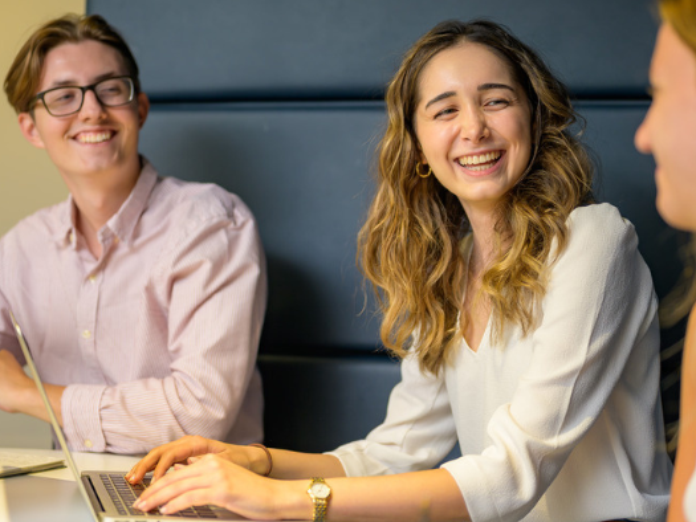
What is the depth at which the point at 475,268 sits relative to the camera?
4.71 ft

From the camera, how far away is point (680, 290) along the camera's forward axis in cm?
160

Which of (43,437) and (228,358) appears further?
(43,437)

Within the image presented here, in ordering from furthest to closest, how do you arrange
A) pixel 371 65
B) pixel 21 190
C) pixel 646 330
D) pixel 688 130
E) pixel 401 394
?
pixel 21 190, pixel 371 65, pixel 401 394, pixel 646 330, pixel 688 130

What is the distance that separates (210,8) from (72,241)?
562 millimetres

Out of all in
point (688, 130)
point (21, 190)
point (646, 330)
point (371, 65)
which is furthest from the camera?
point (21, 190)

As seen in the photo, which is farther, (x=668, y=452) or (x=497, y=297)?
(x=668, y=452)

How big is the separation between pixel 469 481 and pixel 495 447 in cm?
6

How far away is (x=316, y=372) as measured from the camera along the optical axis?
5.81 feet

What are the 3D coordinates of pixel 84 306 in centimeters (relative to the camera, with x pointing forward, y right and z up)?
(167, -51, -9)

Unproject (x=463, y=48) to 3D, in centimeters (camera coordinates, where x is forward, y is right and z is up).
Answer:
(136, 18, 33)

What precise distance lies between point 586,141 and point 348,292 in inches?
21.7

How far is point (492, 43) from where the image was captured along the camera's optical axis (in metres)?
1.36

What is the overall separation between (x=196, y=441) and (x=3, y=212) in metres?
1.24

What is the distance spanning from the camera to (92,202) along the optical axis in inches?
67.4

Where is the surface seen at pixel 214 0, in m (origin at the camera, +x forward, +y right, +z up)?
(1.80, -0.28, 0.54)

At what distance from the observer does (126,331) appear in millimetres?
1650

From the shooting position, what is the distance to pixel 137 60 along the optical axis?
6.01ft

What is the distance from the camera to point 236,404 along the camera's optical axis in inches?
60.2

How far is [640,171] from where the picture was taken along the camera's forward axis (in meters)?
1.65

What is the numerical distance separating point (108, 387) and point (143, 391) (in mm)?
72

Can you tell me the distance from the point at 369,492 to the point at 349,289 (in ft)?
2.49

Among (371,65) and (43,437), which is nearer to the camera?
(371,65)
